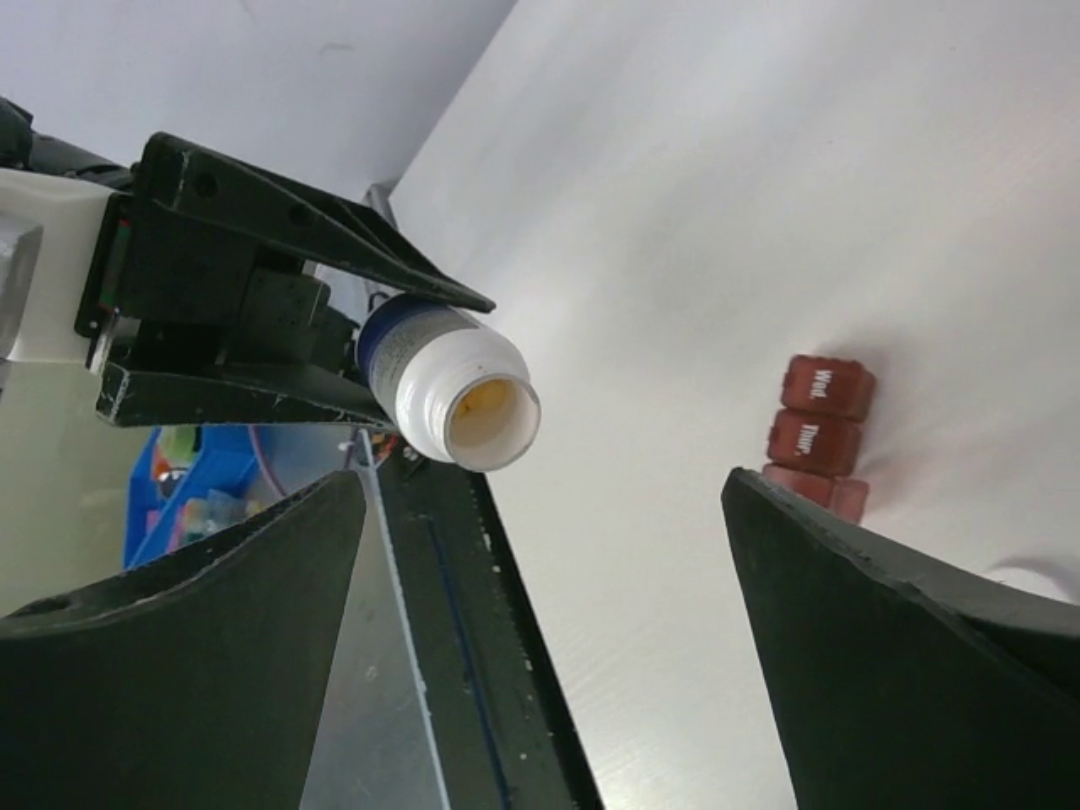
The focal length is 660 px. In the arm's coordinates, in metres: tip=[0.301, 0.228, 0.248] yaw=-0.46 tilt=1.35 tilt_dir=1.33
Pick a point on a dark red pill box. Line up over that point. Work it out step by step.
Dark red pill box: at (831, 387)
Spot straight below the gripper: (890, 573)
Offset right in the picture ≈ -0.005 m
Offset up in the picture ≈ 0.088 m
Picture right, in the arm's axes = (cos(yaw), sin(yaw)) = (cos(-0.46), sin(-0.46)) = (0.896, -0.444)
Picture up, in the arm's axes = (-sin(yaw), cos(yaw)) = (0.444, 0.896)
Move = offset right × picture right + offset up × picture up = -0.005 × (0.896, -0.444) + 0.088 × (0.444, 0.896) = (0.035, 0.081) m
Target = tip + move = (0.301, 0.228) + (0.035, 0.081) = (0.336, 0.309) m
Length of the move = √(0.035² + 0.081²) = 0.088 m
Already lined up (within 0.02 m)? 0.088 ≥ 0.02, so no
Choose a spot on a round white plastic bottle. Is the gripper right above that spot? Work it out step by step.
Round white plastic bottle: at (448, 378)
Spot straight below the gripper: (890, 573)
Offset right in the picture ≈ -0.059 m
Offset up in the picture ≈ 0.049 m
Picture right, in the arm's axes = (cos(yaw), sin(yaw)) = (cos(-0.46), sin(-0.46)) = (0.896, -0.444)
Picture up, in the arm's axes = (-sin(yaw), cos(yaw)) = (0.444, 0.896)
Move = offset right × picture right + offset up × picture up = -0.059 × (0.896, -0.444) + 0.049 × (0.444, 0.896) = (-0.031, 0.070) m
Target = tip + move = (0.301, 0.228) + (-0.031, 0.070) = (0.270, 0.298) m
Length of the move = √((-0.031)² + 0.070²) = 0.077 m
Lined up (within 0.02 m)? 0.077 ≥ 0.02, so no
